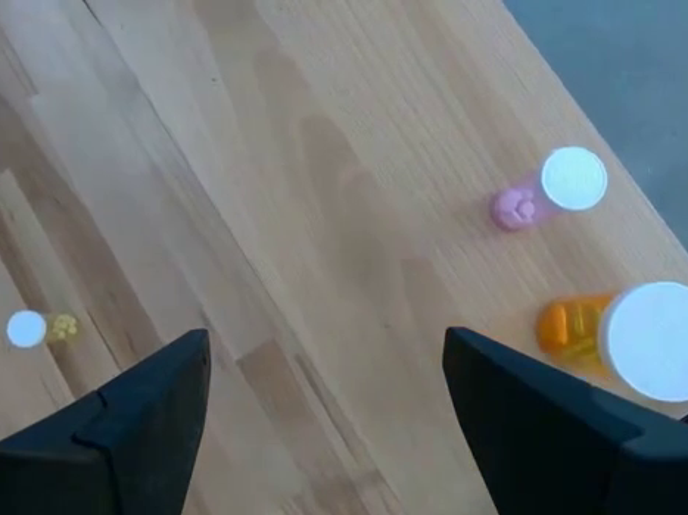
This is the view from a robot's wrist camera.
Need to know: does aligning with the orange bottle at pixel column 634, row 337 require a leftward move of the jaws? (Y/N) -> N.
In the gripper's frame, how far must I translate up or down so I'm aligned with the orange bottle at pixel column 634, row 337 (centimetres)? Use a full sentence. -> In gripper coordinates, the vertical correction needed to align with the orange bottle at pixel column 634, row 337 is 3.4 centimetres down.
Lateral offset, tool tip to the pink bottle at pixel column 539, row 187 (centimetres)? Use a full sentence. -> Seen from the wrist camera, the pink bottle at pixel column 539, row 187 is offset from the fingertips by 9.2 centimetres to the right.
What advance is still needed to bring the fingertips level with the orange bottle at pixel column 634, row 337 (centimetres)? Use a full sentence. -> Along the gripper's pointing direction, the orange bottle at pixel column 634, row 337 lies ahead of the fingertips by 6.5 centimetres.
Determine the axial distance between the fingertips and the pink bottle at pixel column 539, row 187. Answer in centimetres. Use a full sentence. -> Looking down the gripper's axis, the fingertips are behind the pink bottle at pixel column 539, row 187 by 9.9 centimetres.
